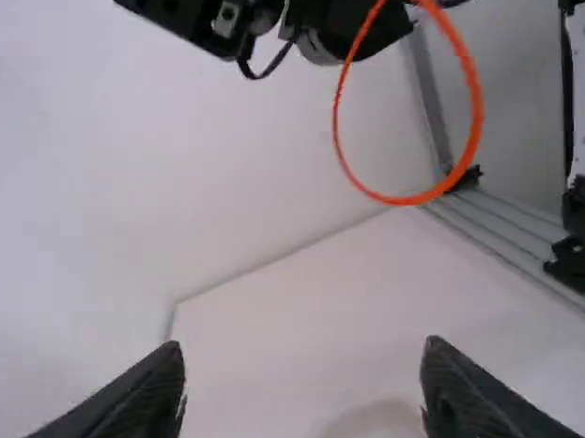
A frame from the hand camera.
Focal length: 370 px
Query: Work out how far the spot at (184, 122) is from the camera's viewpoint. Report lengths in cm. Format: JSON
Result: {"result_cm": 82.9}
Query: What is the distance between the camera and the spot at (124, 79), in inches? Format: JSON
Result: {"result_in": 30.6}
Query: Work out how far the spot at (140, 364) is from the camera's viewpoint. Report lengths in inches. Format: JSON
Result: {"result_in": 3.1}
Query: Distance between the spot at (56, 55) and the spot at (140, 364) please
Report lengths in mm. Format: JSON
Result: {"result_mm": 872}
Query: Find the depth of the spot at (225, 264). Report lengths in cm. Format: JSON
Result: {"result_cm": 97.4}
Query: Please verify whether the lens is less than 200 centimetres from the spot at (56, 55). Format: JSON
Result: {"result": true}
